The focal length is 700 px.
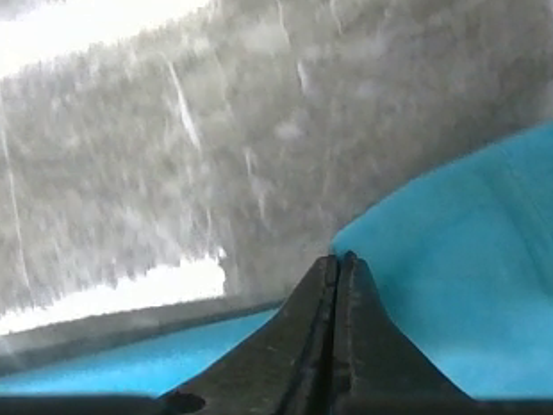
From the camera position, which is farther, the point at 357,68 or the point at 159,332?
the point at 159,332

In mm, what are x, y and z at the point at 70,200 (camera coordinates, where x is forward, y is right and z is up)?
(151, -42, 2)

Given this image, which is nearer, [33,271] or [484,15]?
[484,15]

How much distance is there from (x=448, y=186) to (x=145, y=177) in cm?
6.3

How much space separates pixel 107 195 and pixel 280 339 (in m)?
0.066

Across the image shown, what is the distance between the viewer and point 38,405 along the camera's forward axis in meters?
0.036

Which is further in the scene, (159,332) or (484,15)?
(159,332)

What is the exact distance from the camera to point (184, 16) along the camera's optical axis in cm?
13.6

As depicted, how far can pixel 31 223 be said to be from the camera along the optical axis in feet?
0.505

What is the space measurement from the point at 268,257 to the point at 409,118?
0.042 meters

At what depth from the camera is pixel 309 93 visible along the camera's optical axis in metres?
0.139

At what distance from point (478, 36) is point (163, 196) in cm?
7.2

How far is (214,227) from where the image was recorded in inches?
5.95

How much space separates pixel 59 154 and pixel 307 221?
5.2 cm

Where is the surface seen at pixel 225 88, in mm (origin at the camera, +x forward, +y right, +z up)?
(140, -10, 24)

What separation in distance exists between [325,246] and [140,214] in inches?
1.55

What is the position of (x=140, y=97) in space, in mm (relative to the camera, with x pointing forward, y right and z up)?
(142, -27, 22)

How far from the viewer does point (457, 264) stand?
149 millimetres

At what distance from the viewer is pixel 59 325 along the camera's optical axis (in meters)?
0.162

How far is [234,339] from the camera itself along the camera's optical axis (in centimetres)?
16.0

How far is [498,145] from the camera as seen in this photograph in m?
0.140
